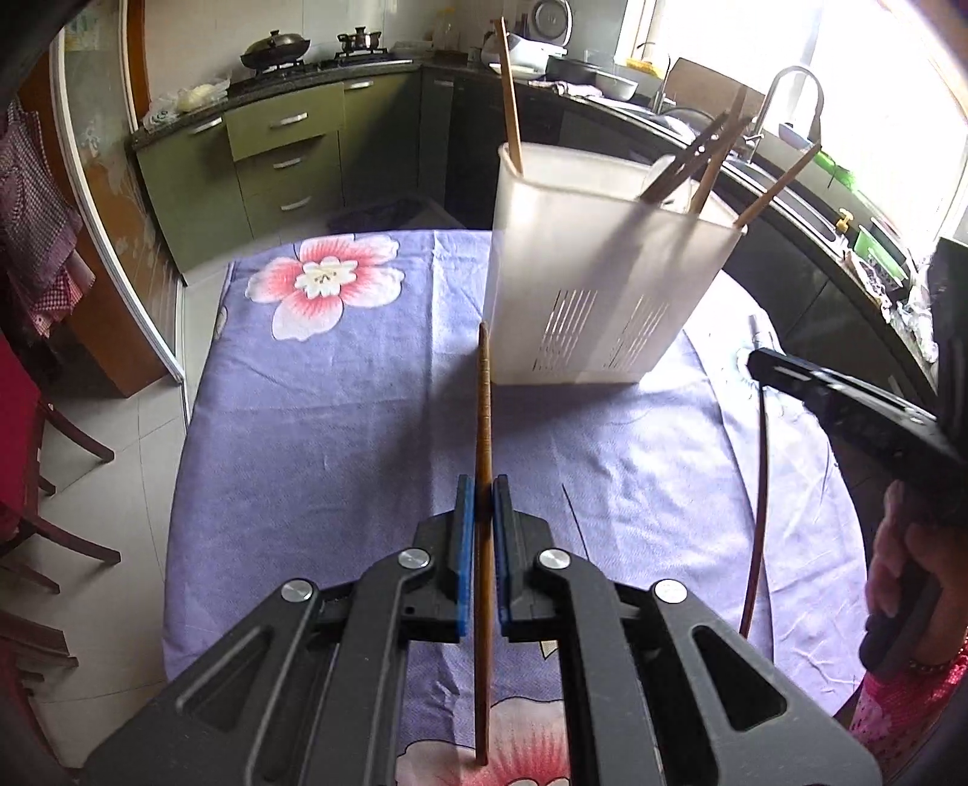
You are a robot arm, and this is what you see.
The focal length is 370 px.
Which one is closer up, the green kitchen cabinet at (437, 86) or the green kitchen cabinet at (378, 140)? The green kitchen cabinet at (437, 86), I think.
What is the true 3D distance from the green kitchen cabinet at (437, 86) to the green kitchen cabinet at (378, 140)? Approximately 37.7 cm.
